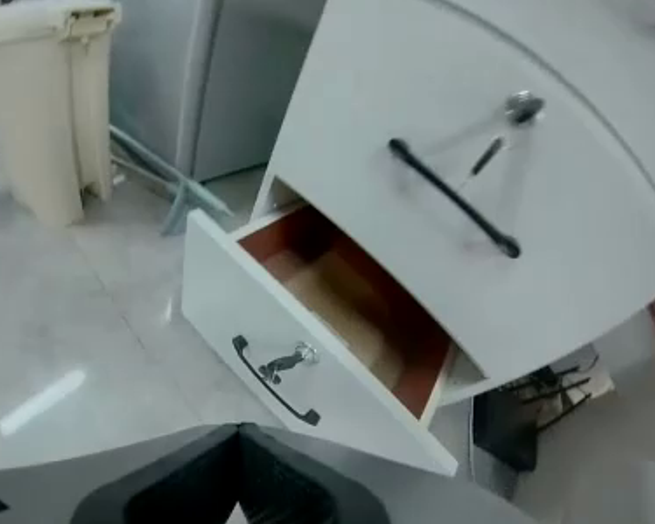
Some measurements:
From the camera's point of view, which is nearer: point <42, 133> or point <400, 137>?
(A) point <400, 137>
(B) point <42, 133>
-> A
What is the depth value of point <313, 145>?
(A) 6 inches
(B) 9 inches
(C) 4 inches
(D) 3 inches
-> B
Which one is farther, camera-wise: point <116, 123> or point <324, 301>?
(A) point <324, 301>
(B) point <116, 123>
-> B
depth check: point <28, 311> vs point <468, 276>, which is farther
(A) point <468, 276>
(B) point <28, 311>
-> B
Based on this photo, what's the distance between point <116, 123> and point <324, 301>?
(A) 39 inches
(B) 28 inches
-> B
Calculate the distance from point <28, 311> to point <42, 133>.
(A) 3 inches
(B) 6 inches
(C) 24 inches
(D) 12 inches
-> D
